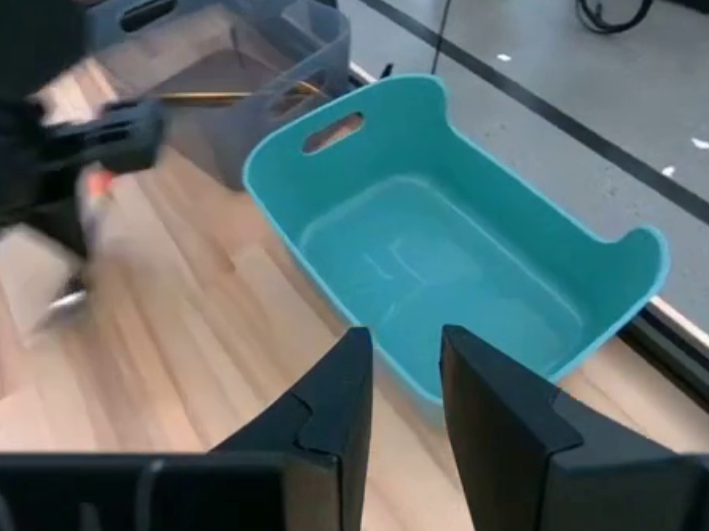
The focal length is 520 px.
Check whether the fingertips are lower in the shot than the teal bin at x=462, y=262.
Yes.

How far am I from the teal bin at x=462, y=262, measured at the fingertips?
Approximately 231mm.

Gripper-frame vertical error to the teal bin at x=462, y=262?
Down: 65mm.

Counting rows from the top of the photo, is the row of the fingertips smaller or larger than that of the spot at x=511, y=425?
Smaller.

